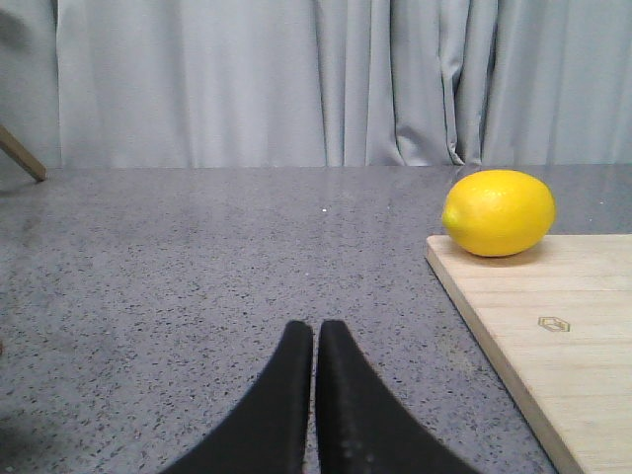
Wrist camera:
Q: Please determine whether the point at (x=464, y=85) is closer to the camera than the lemon at (x=499, y=211). (Y/N)
A: N
Q: Work out how far the point at (x=551, y=414) is from the camera's viewpoint.
A: 0.217 m
Q: Which sits closer to the camera, the point at (x=614, y=276) or the point at (x=574, y=92), in this frame?
A: The point at (x=614, y=276)
Q: Range to the point at (x=353, y=49)?
A: 0.667 m
Q: how far is it the point at (x=353, y=49) to the lemon at (x=499, y=211)
A: 0.404 m
Q: distance from camera to the point at (x=16, y=205)?
A: 0.547 m
